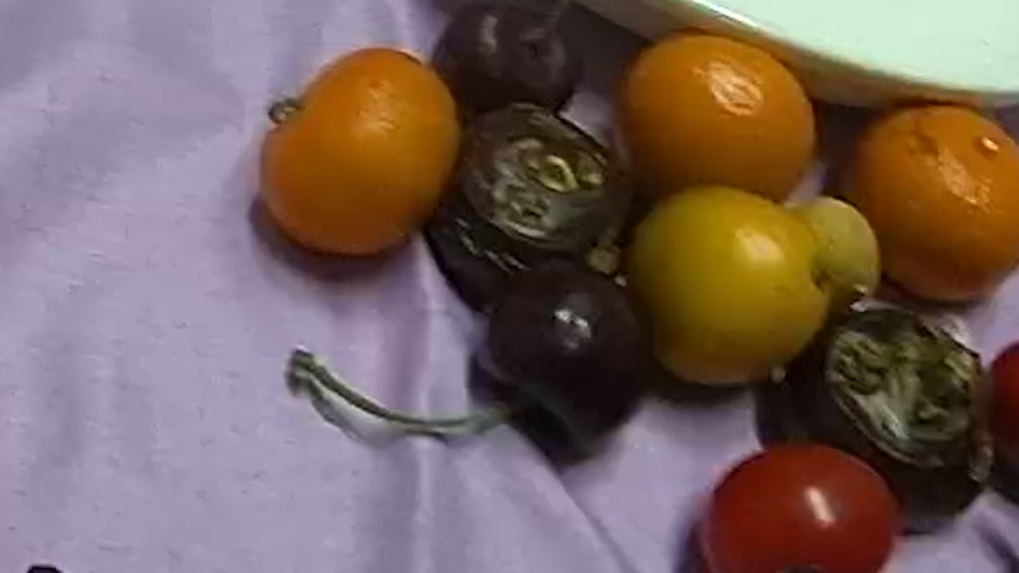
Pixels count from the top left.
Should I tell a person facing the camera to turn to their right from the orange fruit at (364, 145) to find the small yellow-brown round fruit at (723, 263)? no
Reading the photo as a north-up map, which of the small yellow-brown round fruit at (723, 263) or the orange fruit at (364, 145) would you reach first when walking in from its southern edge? the small yellow-brown round fruit
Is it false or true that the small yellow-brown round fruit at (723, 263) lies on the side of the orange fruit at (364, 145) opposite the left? true
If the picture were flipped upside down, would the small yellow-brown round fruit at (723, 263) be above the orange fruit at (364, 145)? yes
